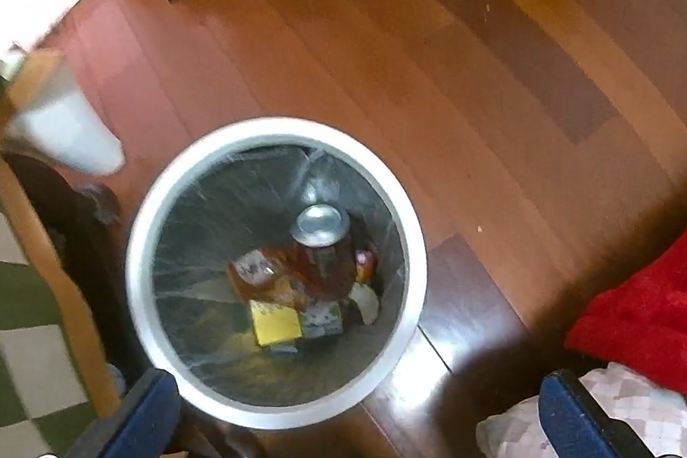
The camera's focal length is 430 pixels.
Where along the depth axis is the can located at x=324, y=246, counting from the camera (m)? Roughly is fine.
0.44
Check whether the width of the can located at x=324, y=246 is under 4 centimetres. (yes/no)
no
